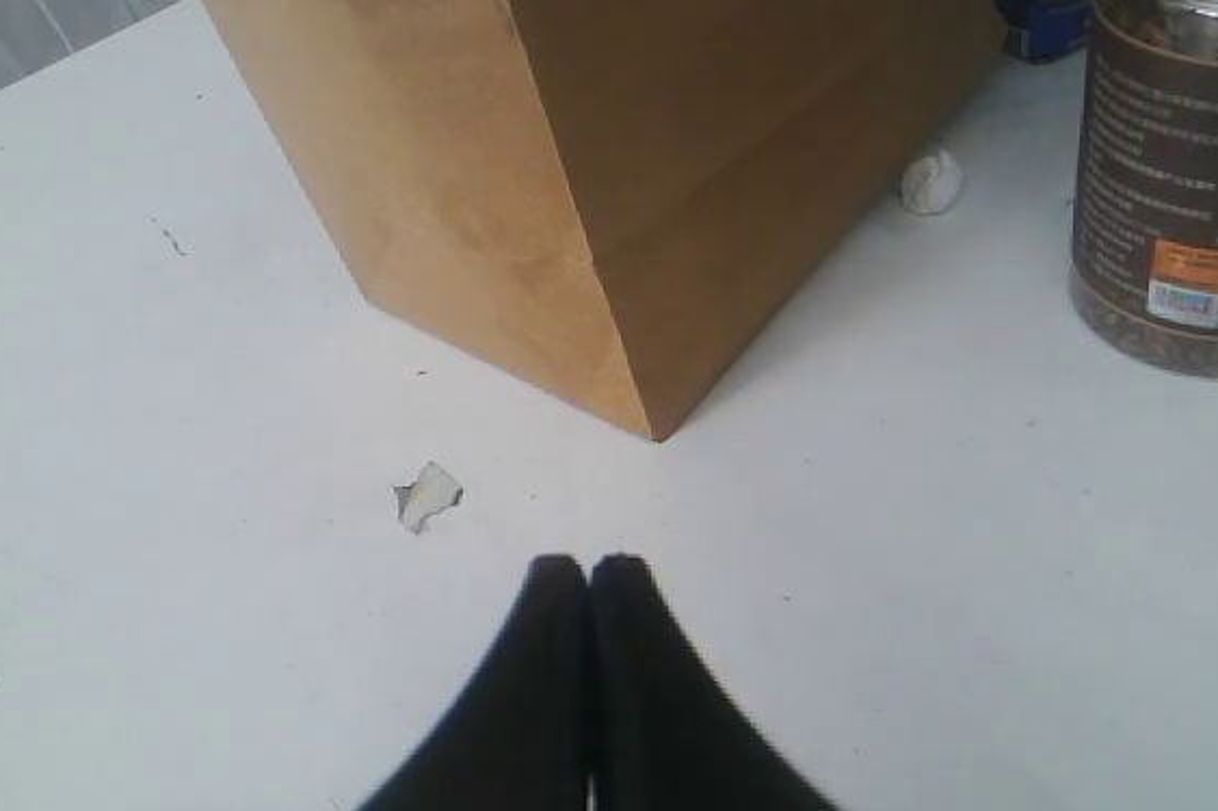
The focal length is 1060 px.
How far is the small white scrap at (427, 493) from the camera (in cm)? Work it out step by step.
Real span ~ 2.1 cm
Opposite edges: (396, 518), (451, 476)
Span in pixels = sqrt((451 - 396)**2 + (518 - 476)**2) = 69 px
Distance = focal length * real span / span in pixels = 1060 * 2.1 / 69 = 32.3 cm
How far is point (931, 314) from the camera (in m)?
0.33
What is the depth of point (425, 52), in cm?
24.5
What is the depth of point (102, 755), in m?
0.28
